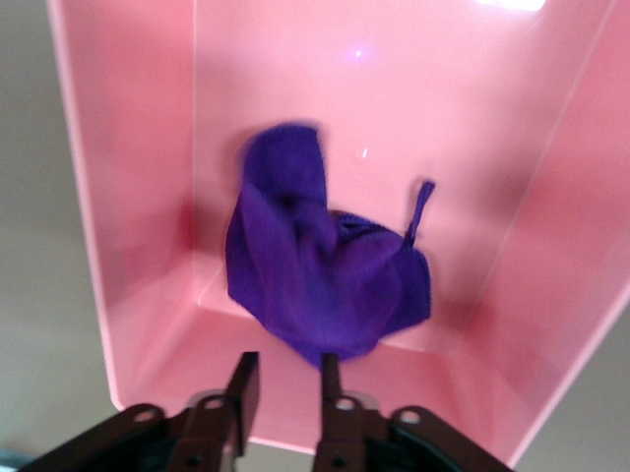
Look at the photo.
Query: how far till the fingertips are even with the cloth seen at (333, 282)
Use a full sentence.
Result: In the pointing direction, the distance still to close between the jaws and the cloth seen at (333, 282) is 5.8 cm.
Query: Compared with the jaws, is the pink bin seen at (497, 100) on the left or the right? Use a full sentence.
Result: Compared with the jaws, the pink bin seen at (497, 100) is off to the right.
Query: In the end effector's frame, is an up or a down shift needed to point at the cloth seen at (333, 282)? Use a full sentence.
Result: For pointing at the cloth seen at (333, 282), the required vertical shift in gripper coordinates is up.
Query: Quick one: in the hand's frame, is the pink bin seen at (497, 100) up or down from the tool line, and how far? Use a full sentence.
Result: The gripper's vertical error to the pink bin seen at (497, 100), expressed in its own frame, is 13.3 cm up.
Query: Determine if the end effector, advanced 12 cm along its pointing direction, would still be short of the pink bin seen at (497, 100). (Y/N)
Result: N
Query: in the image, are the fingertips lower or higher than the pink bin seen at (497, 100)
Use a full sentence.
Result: The fingertips are lower in the image.
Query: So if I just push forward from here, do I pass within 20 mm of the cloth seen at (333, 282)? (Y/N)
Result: N
